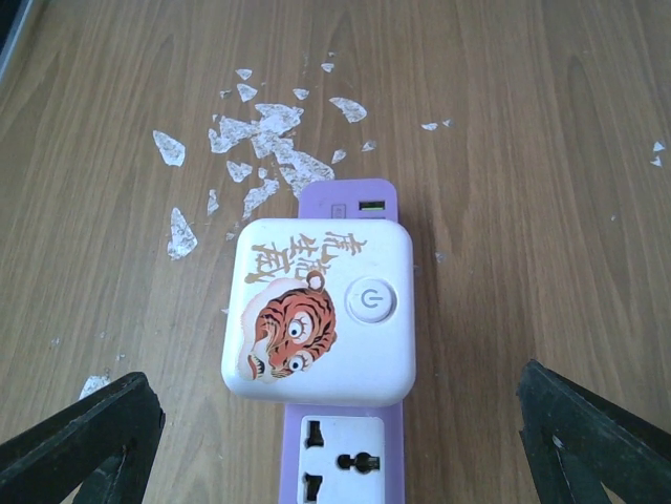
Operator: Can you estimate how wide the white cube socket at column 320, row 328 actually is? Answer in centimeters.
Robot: The white cube socket at column 320, row 328: about 5.5cm.
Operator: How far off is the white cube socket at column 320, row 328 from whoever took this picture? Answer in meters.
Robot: The depth is 0.119m.
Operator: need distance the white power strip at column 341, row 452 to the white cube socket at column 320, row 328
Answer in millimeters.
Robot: About 71mm.
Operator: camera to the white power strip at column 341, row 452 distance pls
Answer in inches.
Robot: 6.4in from the camera.
